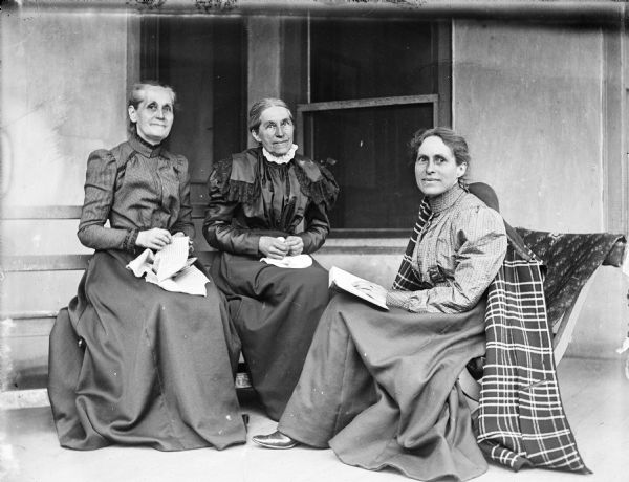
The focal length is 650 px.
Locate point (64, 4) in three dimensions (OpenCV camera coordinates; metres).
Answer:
(-1.65, -1.56, 4.30)

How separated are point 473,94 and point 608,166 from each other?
3.39 ft

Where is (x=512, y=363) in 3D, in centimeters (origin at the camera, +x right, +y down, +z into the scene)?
(79, 49, 260)

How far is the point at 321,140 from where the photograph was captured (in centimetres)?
494

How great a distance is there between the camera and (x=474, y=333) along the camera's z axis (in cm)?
272

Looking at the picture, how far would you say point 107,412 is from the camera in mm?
2871

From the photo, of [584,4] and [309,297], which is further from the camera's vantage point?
[584,4]

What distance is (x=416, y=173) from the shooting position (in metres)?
2.99

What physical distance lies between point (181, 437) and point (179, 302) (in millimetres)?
594

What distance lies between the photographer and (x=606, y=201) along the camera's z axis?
4.43 metres

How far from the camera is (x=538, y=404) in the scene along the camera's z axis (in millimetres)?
2553

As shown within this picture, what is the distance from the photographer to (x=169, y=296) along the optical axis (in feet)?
9.77

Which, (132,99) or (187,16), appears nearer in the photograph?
(132,99)

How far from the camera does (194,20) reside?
4.79m

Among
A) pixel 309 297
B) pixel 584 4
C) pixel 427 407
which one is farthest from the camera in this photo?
pixel 584 4

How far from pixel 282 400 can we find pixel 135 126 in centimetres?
160

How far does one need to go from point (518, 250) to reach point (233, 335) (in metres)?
1.44

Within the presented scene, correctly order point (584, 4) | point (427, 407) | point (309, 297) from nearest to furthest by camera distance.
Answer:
point (427, 407)
point (309, 297)
point (584, 4)

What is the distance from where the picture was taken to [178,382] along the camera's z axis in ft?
9.30

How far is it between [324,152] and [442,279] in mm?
2228

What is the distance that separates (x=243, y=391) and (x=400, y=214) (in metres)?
1.83

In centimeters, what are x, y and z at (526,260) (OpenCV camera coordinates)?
(88, 8, 272)

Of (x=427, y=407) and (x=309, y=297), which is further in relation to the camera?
(x=309, y=297)
